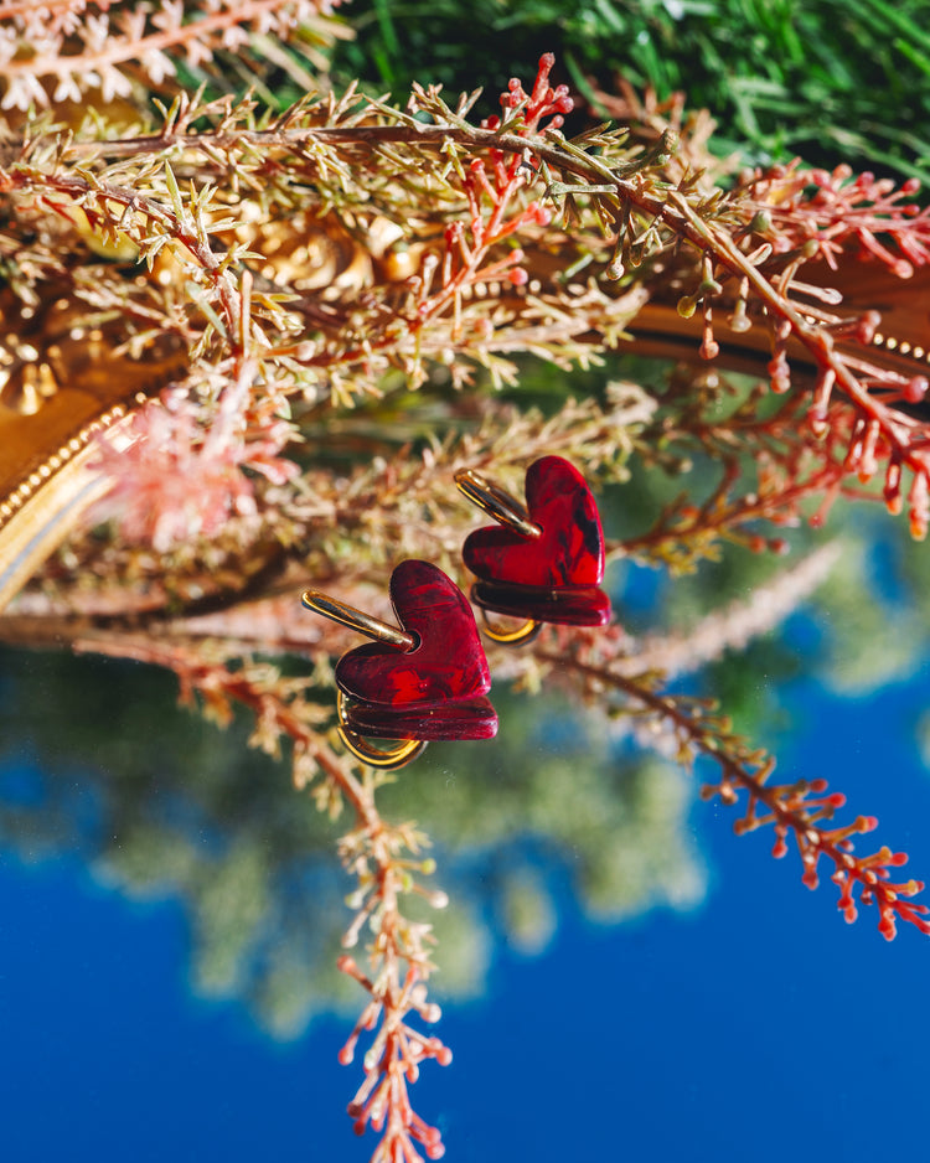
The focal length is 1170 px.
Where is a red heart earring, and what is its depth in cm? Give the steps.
Pixel: (411, 670)
Edge pixels: (403, 764), (416, 561)
Span in pixels = √((416 − 403)² + (764 − 561)²) = 203 px
Physical span ≈ 2.3 cm
Distance = focal length × physical span ÷ span in pixels = 1170 × 2.3 ÷ 203 = 13.3 cm
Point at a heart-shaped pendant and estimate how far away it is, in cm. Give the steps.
Pixel: (540, 549)
Edge pixels: (530, 466), (556, 621)
Span in pixels = √((556 − 530)² + (621 − 466)²) = 157 px
Physical span ≈ 1.9 cm
Distance = focal length × physical span ÷ span in pixels = 1170 × 1.9 ÷ 157 = 14.2 cm
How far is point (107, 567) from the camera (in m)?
0.179
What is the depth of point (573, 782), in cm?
16.4
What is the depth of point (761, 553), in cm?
17.8
